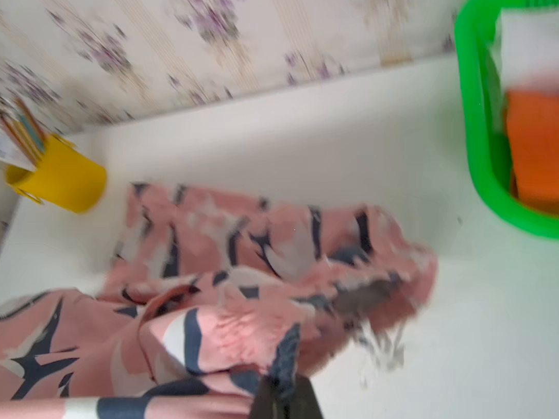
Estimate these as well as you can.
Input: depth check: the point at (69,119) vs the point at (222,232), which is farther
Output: point at (69,119)
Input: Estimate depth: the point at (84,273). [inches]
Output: 21.2
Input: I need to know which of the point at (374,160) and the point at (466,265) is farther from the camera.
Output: point at (374,160)
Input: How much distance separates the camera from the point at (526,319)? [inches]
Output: 12.6
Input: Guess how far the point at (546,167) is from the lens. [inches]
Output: 11.3
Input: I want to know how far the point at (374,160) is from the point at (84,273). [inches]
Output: 18.1
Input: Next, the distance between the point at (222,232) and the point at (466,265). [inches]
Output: 11.3
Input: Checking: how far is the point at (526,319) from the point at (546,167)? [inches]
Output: 5.1
